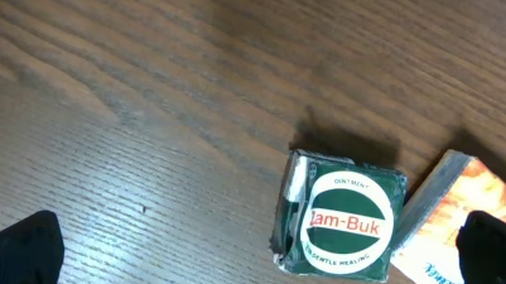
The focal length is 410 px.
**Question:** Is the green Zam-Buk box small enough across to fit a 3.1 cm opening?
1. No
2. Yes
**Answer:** 1

